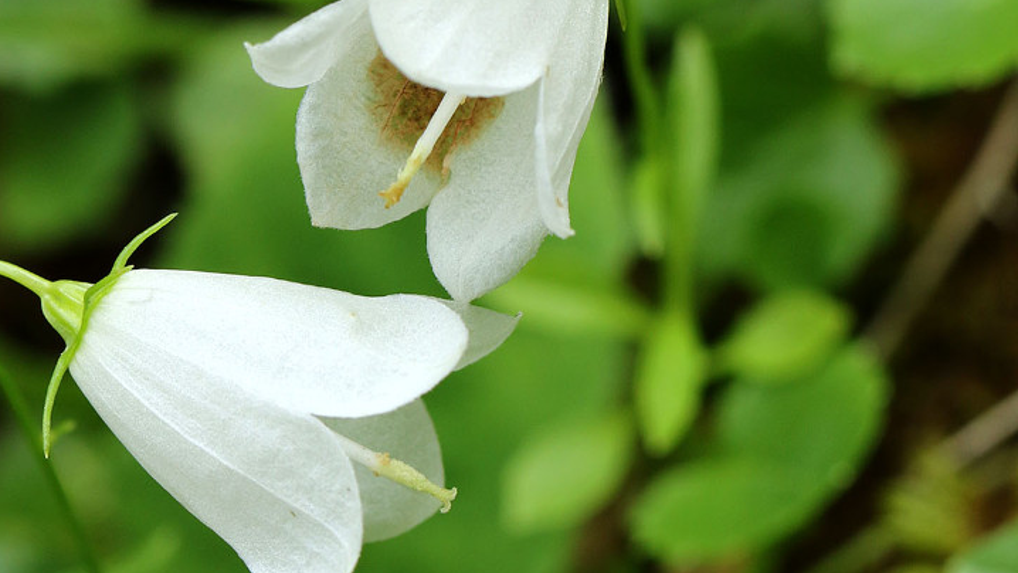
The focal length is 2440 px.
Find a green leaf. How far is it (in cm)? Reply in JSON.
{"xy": [764, 463], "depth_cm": 16.6}
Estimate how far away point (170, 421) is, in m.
0.120
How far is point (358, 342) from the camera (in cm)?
11.8
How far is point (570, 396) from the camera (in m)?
0.185
